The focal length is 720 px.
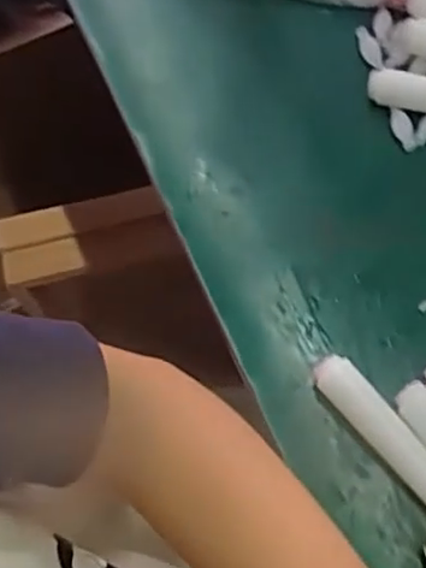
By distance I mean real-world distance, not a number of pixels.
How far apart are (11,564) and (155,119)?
1.101 feet

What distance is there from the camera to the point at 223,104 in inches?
20.02

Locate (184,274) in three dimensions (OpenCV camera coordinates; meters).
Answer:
(-0.028, -0.008, 0.759)

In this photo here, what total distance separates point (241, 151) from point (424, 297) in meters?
0.182

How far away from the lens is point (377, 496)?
32.4cm

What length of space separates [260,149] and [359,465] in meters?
0.235

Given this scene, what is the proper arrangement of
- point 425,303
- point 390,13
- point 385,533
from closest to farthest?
point 385,533 < point 425,303 < point 390,13

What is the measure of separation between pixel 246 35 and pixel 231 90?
37 mm

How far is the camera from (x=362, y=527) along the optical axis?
0.321m

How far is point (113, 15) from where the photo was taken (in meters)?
0.529

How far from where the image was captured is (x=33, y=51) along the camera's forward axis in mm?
1154

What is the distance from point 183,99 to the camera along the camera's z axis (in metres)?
0.523

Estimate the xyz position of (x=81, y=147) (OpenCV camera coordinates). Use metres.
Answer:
(-0.187, -0.195, 1.088)

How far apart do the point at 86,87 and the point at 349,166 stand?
2.438 ft

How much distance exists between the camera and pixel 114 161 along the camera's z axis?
107.6 cm

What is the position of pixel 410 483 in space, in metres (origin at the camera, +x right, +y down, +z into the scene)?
(0.091, 0.092, 0.321)

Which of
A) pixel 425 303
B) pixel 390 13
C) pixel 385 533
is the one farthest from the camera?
pixel 390 13

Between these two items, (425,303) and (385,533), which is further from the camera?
(425,303)

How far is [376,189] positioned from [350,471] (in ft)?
0.567

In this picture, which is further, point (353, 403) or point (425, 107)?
point (425, 107)

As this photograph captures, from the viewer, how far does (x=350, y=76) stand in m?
0.456

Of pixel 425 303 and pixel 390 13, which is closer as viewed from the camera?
pixel 425 303

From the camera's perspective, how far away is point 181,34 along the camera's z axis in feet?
1.700
